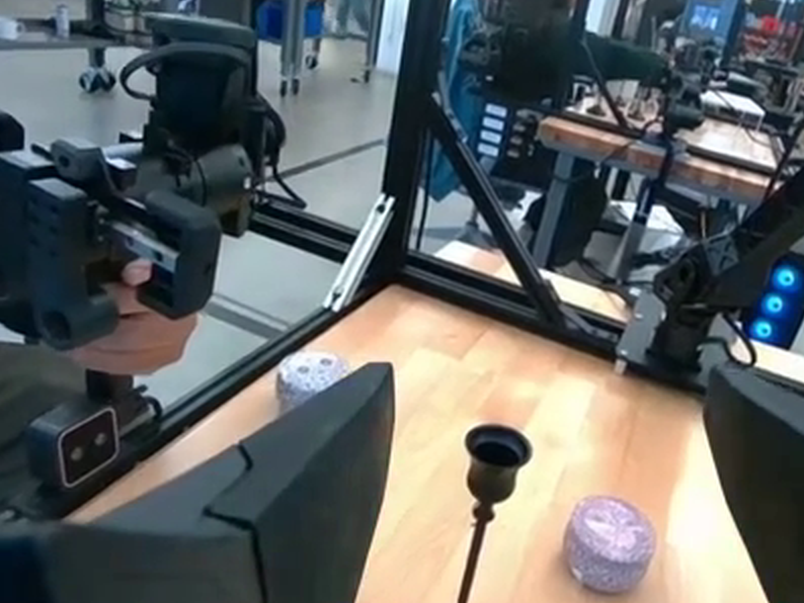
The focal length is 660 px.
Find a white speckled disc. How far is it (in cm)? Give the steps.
Pixel: (608, 529)
Endpoints: (593, 590), (623, 502)
Apparent size = sqrt((623 - 593)^2 + (590 - 502)^2) = 93 px
Actual size ≈ 6.4 cm
Distance = focal length * actual size / apparent size = 660 * 6.4 / 93 = 45.4 cm
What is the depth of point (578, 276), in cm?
276.2
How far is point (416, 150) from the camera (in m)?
0.750
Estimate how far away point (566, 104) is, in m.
2.157
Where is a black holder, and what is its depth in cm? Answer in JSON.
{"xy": [501, 450], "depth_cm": 31.8}
